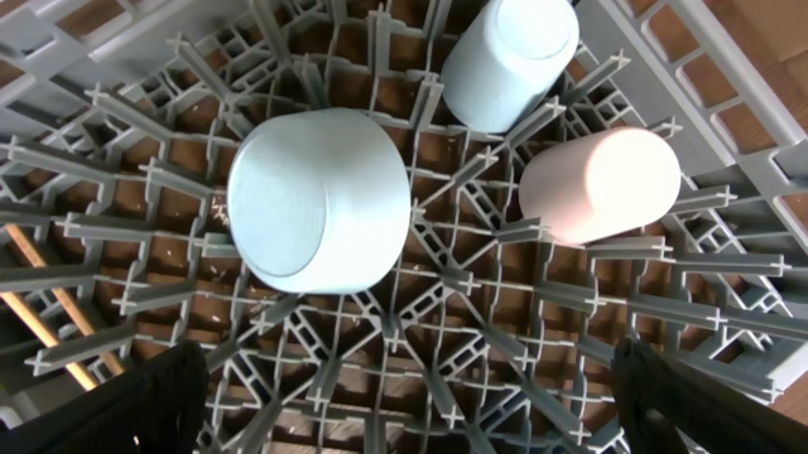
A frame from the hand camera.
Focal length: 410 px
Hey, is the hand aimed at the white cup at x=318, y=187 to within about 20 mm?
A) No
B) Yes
A
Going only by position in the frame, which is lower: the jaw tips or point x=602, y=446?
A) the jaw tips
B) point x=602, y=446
B
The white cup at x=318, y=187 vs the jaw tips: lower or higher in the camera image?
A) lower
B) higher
B
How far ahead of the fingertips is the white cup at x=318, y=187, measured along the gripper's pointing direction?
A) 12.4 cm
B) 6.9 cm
A
